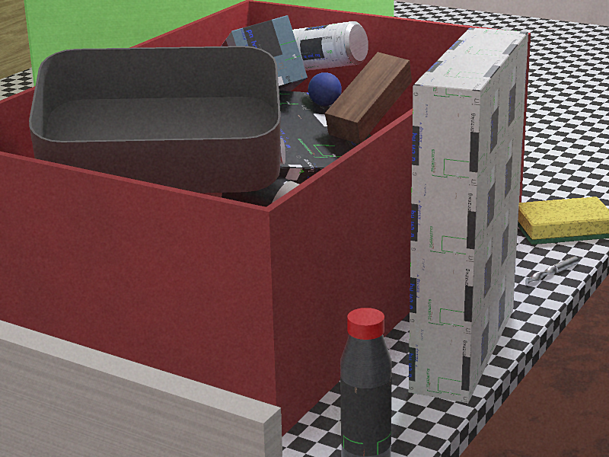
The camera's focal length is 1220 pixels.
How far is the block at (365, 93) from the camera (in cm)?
143.7
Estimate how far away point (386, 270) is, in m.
1.21
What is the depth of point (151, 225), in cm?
105.0
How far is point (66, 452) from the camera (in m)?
0.85
